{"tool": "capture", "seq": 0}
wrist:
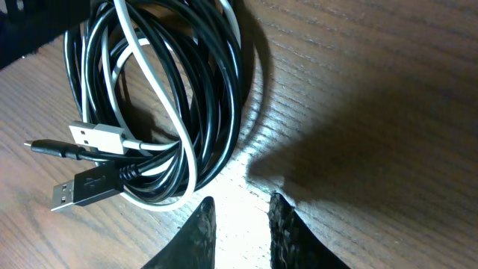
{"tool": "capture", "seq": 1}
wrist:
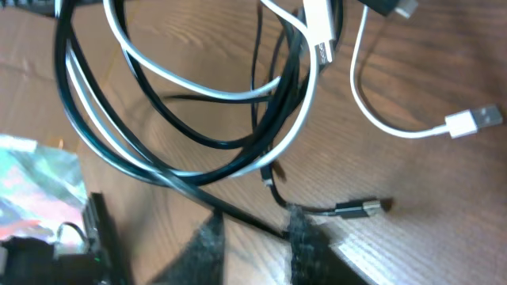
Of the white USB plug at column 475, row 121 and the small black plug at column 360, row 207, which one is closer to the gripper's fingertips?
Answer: the small black plug
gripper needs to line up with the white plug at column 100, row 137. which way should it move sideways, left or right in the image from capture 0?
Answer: left
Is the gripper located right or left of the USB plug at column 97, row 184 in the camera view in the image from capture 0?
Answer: right
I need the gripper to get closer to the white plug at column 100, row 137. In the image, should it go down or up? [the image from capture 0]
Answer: up
